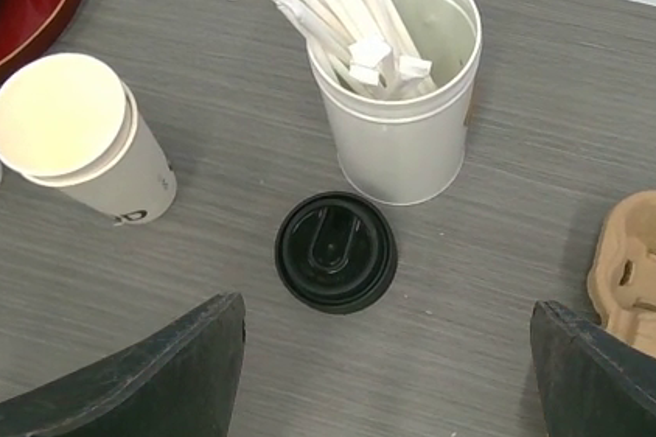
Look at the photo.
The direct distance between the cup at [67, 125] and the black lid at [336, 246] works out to nineteen centimetres.
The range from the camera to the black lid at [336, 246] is forty-four centimetres.
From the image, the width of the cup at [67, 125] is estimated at eight centimetres.
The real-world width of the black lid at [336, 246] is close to nine centimetres.
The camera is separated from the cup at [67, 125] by thirty-eight centimetres.
